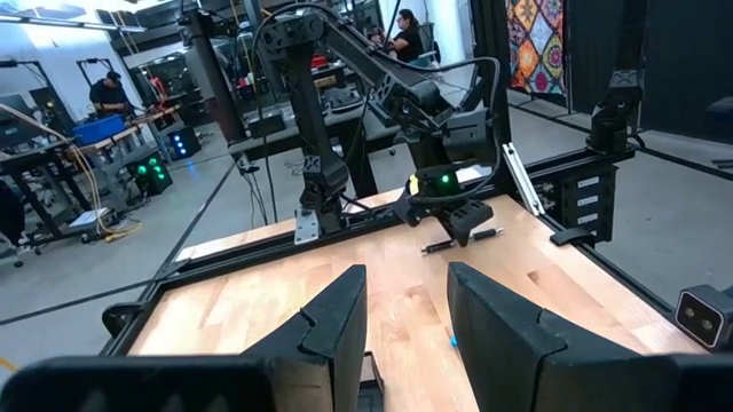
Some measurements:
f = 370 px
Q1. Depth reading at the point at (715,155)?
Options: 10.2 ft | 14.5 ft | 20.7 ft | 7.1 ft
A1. 7.1 ft

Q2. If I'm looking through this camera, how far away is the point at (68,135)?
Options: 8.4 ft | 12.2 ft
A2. 12.2 ft

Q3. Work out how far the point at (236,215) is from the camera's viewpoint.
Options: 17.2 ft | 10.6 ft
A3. 10.6 ft

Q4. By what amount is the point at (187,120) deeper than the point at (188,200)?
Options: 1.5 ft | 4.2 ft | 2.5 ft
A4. 4.2 ft

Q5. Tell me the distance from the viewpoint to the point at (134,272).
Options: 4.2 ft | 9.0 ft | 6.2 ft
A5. 9.0 ft

